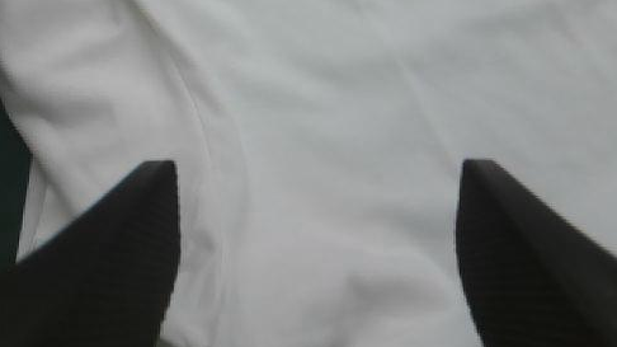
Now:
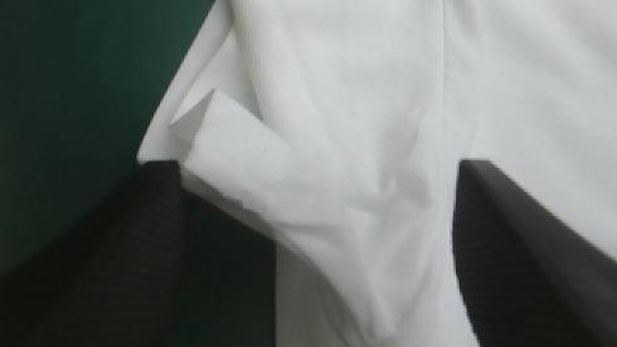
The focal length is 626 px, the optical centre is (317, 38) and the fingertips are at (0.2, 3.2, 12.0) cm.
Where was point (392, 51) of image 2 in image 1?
[166, 149]
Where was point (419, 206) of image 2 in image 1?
[210, 251]
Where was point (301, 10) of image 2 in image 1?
[90, 150]
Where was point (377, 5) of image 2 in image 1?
[144, 122]
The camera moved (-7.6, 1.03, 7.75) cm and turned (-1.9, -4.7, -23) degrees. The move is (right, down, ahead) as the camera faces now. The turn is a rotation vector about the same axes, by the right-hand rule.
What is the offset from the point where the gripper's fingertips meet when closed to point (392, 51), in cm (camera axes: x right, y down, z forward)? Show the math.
Same point in image 1: (166, 149)
Lens distortion: small
With the camera's turn undone = (166, 149) rotated by (1.9, 4.7, 23) degrees = (192, 70)
Disparity in x = 192 − 392 = -200 px
Pixels from centre = 192 − 317 = -125 px
Depth = (focal length × move right − pixels from centre × move ahead) / disparity = (626 × (-7.6) − (-125) × 7.75) / (-200) = (-4757.6 − (-968.75)) / (-200) = -3788.85 / (-200) = 18.9 cm
Right of the camera = (x − centre x) × depth / focal length = (392 − 317) × 18.9 / 626 = 2.3 cm
Down from the camera = (y − centre y) × depth / focal length = (51 − 38) × 18.9 / 626 = 0.4 cm
From the fingertips = (right, down, depth) − fingertips = (2.3, 0.4, 18.9) − (0.2, 3.2, 12.0) = (2.1, -2.8, 6.9) cm
Is that point where the fingertips would close? no
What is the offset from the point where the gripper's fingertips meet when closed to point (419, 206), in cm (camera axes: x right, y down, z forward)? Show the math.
Same point in image 1: (210, 251)
Lens distortion: small
With the camera's turn undone = (210, 251) rotated by (1.9, 4.7, 23) degrees = (193, 179)
Disparity in x = 193 − 419 = -226 px
Pixels from centre = 193 − 317 = -124 px
Depth = (focal length × move right − pixels from centre × move ahead) / disparity = (626 × (-7.6) − (-124) × 7.75) / (-226) = (-4757.6 − (-961)) / (-226) = -3796.6 / (-226) = 16.8 cm
Right of the camera = (x − centre x) × depth / focal length = (419 − 317) × 16.8 / 626 = 2.7 cm
Down from the camera = (y − centre y) × depth / focal length = (206 − 38) × 16.8 / 626 = 4.5 cm
From the fingertips = (right, down, depth) − fingertips = (2.7, 4.5, 16.8) − (0.2, 3.2, 12.0) = (2.5, 1.3, 4.8) cm
Is that point where the fingertips would close? no
